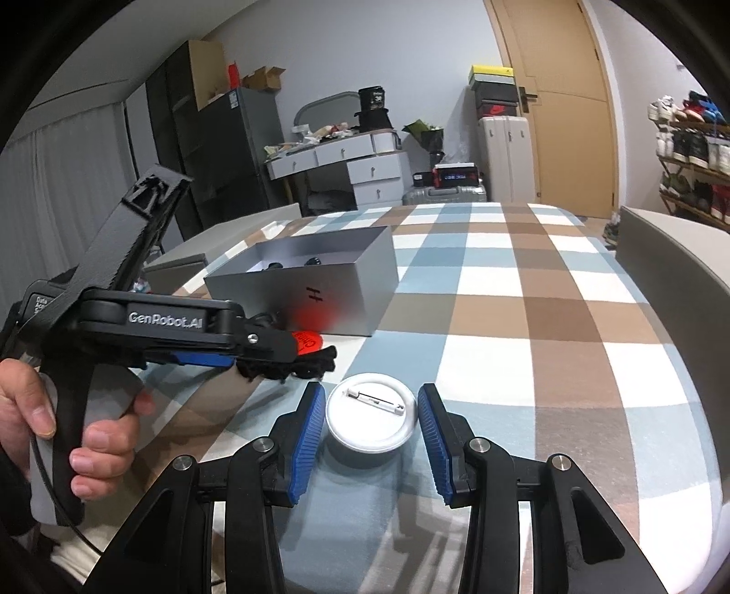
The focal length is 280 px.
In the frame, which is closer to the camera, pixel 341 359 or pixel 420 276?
pixel 341 359

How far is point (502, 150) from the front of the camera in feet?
4.24

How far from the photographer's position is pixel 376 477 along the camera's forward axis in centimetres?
12.7

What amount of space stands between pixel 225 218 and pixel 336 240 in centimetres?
237.0

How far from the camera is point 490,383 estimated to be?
0.16 metres

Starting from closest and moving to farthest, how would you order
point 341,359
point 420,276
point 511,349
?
point 511,349 < point 341,359 < point 420,276

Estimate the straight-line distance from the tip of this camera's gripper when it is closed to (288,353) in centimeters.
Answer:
6.5

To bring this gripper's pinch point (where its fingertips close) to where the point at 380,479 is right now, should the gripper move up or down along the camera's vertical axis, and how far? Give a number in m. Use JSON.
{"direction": "down", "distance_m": 0.045}

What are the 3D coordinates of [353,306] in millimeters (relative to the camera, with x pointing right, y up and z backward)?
(-15, 8, -218)

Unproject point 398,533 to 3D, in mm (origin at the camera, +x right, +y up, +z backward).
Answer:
(12, -97, -99)

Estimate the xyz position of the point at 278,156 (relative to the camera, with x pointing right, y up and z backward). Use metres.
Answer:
(-0.685, 1.166, -1.729)

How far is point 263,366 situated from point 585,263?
0.36 m

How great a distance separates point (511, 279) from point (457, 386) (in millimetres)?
156

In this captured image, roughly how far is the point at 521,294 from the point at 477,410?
0.466ft

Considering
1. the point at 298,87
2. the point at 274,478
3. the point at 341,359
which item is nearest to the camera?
the point at 274,478

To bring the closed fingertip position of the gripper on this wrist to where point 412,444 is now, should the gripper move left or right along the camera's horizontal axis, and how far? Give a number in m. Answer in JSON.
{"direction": "right", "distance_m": 0.020}

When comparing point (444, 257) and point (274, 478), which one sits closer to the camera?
point (274, 478)

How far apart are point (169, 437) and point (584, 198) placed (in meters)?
2.60

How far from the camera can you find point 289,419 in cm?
9.1

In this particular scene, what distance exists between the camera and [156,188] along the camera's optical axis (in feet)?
0.36

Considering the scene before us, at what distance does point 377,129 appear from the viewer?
1524 millimetres

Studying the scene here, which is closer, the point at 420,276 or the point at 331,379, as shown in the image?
the point at 331,379

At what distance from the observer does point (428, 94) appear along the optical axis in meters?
1.58

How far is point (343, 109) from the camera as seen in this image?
5.726 ft

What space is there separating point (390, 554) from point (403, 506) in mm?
25

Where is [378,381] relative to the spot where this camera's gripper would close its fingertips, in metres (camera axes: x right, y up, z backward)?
(0.002, 0.005, -0.005)

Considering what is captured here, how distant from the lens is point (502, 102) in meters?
1.20
